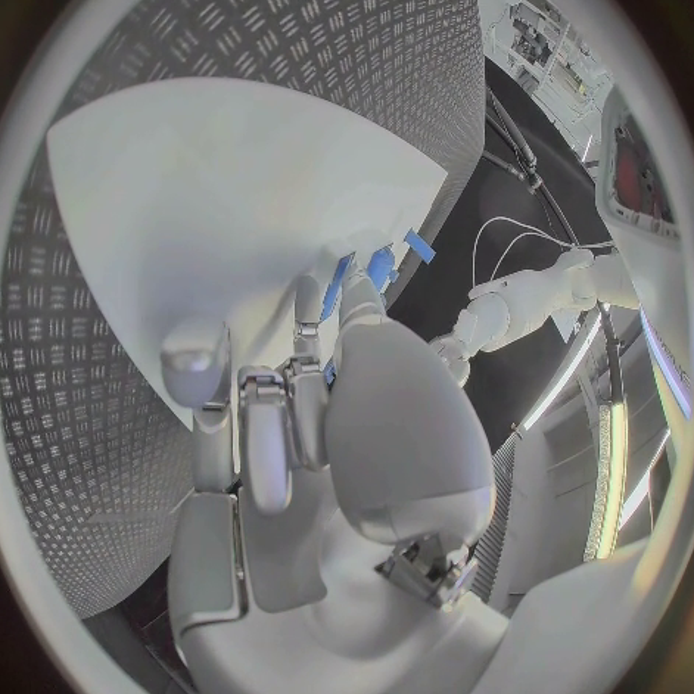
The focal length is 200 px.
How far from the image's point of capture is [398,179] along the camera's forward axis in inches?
5.38

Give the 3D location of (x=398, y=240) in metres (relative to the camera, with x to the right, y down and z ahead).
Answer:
(0.067, -0.109, 0.238)

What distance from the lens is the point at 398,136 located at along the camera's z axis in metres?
0.106

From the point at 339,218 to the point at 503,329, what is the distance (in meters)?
0.376

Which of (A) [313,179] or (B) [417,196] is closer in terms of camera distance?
(A) [313,179]

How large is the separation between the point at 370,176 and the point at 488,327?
0.348 meters

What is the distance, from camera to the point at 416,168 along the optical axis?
0.149 metres

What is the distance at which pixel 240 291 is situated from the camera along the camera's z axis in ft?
0.272

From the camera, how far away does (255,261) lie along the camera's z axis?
8.0 centimetres

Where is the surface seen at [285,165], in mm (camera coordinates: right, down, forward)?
(-23, -55, 61)

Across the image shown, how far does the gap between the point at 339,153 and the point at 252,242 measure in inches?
2.08

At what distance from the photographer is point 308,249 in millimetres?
107

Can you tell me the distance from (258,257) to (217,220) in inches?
1.06

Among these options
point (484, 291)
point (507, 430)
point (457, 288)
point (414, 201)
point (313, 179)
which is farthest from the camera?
point (507, 430)

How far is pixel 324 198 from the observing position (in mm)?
90

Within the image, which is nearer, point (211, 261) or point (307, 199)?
point (211, 261)

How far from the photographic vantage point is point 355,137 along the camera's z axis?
0.254 ft

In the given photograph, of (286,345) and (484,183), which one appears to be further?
(484,183)

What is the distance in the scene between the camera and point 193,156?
0.035m

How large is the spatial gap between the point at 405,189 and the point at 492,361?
102.4 centimetres

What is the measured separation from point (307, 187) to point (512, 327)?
1.412 ft

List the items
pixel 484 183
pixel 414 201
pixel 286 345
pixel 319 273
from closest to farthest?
1. pixel 319 273
2. pixel 286 345
3. pixel 414 201
4. pixel 484 183

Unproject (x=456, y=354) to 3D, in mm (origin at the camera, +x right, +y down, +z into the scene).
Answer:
(221, 12, 370)
